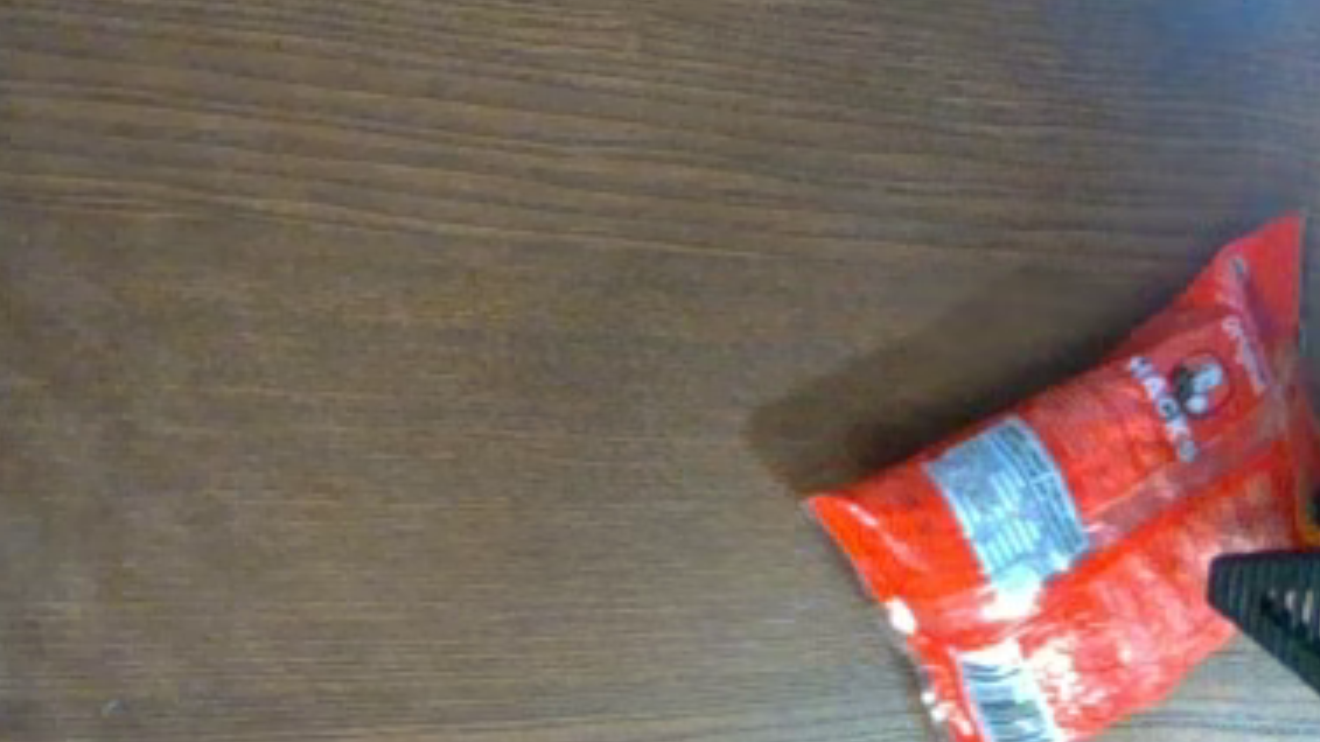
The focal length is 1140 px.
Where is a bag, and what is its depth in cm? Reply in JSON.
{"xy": [1027, 540], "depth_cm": 30.9}
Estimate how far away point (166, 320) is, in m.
0.298
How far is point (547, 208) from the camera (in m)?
0.313
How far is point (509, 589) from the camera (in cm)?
32.3
